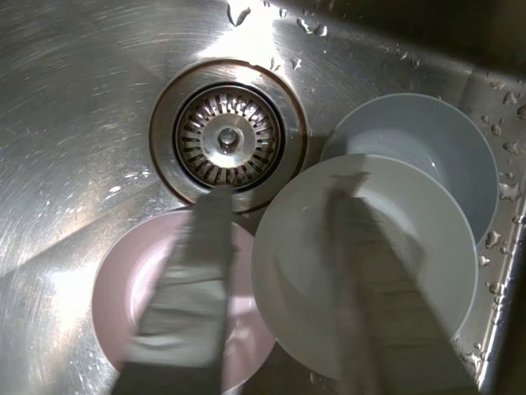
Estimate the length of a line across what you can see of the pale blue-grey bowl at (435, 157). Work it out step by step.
True span ≈ 11.4 cm
Endpoints: (350, 112), (498, 191)
Span in pixels = √((498 - 350)² + (191 - 112)²) = 168 px
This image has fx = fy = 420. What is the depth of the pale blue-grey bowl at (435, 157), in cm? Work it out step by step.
Depth = focal length × true span / span in pixels = 420 × 11.4 / 168 = 28.5 cm
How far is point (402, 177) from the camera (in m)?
0.228
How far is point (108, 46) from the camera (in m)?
0.298
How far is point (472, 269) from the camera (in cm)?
22.0
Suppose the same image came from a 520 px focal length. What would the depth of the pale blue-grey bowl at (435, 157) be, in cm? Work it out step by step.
Depth = focal length × true span / span in pixels = 520 × 11.4 / 168 = 35.3 cm
